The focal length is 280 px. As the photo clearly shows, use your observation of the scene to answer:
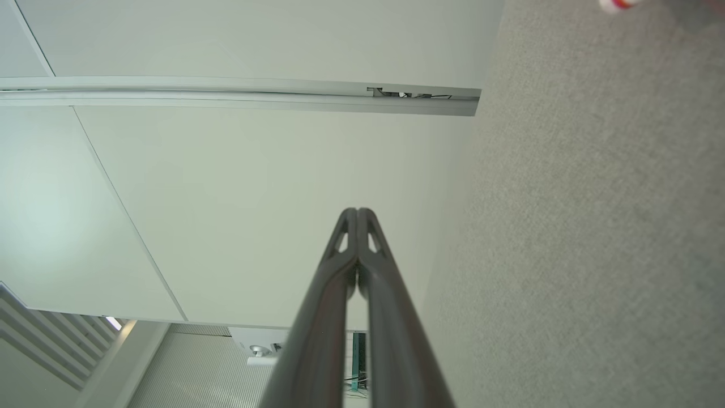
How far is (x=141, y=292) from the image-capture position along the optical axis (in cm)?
105.8

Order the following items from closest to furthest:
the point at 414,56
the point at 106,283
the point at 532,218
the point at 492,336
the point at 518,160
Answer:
1. the point at 532,218
2. the point at 518,160
3. the point at 492,336
4. the point at 414,56
5. the point at 106,283

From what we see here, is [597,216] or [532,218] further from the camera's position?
[532,218]

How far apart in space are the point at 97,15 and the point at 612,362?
94.9 cm

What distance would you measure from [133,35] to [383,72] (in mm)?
551

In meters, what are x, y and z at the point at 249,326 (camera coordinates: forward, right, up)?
(1.180, -0.472, -0.536)

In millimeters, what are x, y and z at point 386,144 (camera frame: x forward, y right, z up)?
(713, 69, 146)

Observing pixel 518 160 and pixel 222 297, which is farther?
pixel 222 297

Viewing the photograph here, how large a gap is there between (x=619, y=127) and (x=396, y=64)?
53.0 centimetres

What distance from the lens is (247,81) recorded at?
633 millimetres

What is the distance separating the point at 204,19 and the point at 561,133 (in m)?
0.68

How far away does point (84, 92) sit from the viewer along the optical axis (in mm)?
653

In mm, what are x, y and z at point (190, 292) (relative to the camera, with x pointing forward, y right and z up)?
(1055, -652, -351)

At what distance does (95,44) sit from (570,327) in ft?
3.11

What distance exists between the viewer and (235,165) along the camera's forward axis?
75.6 centimetres

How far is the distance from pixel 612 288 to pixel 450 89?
57.6 cm

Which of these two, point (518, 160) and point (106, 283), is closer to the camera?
point (518, 160)

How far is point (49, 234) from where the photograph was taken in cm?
89.6

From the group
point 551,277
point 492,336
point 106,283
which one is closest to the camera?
point 551,277

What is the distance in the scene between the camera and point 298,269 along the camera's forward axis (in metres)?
0.99

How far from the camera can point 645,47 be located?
0.418ft

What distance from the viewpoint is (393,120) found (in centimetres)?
67.7

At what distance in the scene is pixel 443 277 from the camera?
45.2 centimetres
